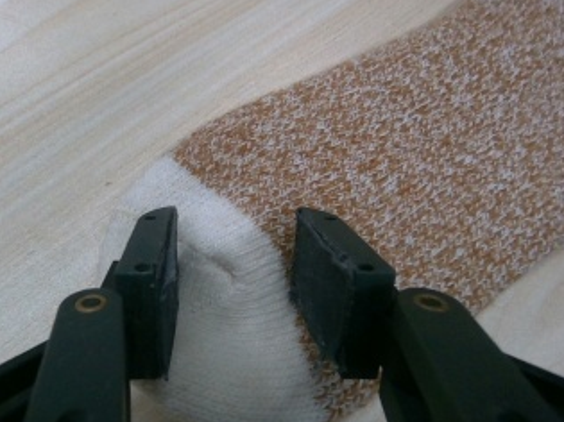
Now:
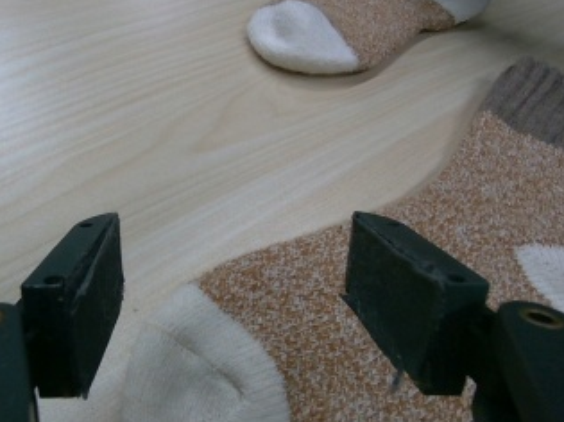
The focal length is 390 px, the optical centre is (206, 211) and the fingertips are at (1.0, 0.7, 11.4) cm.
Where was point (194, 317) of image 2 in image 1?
[171, 197]
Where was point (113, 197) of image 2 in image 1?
[67, 48]
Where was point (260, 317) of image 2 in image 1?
[252, 188]
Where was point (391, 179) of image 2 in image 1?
out of view
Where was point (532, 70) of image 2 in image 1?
out of view
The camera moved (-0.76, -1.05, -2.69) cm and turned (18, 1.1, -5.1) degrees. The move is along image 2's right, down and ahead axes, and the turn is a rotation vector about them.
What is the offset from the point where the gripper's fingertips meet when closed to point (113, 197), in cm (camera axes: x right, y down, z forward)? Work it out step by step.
Match in image 1: (67, 48)
Lens distortion: small
Without the rotation = (67, 48) rotated by (-18, -1.1, 5.1) degrees = (79, 167)
Shift in x = 79 - 113 = -34 px
Pixels from centre = 79 - 206 = -127 px
Depth = (focal length × move right - pixels from centre × move ahead) / shift = (390 × (-0.76) - (-127) × (-2.69)) / (-34) = (-296.4 - 341.63) / (-34) = -638.03 / (-34) = 18.8 cm
Right of the camera = (x - centre x) × depth / focal length = (113 - 206) × 18.8 / 390 = -4.5 cm
Down from the camera = (y - centre y) × depth / focal length = (197 - 211) × 18.8 / 390 = -0.7 cm
From the fingertips = (right, down, depth) - fingertips = (-4.5, -0.7, 18.8) - (1.0, 0.7, 11.4) = (-5.5, -1.4, 7.4) cm
Between the fingers? no
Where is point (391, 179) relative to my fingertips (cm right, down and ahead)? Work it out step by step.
Match in image 1: out of view, so can't triangulate
Estimated depth ≈ 20.7 cm
Right of the camera = (x - centre x) × depth / focal length = (391 - 206) × 20.7 / 390 = 9.8 cm
Down from the camera = (y - centre y) × depth / focal length = (179 - 211) × 20.7 / 390 = -1.7 cm
From the fingertips = (right, down, depth) - fingertips = (9.8, -1.7, 20.7) - (1.0, 0.7, 11.4) = (8.8, -2.4, 9.3) cm
Between the fingers? no
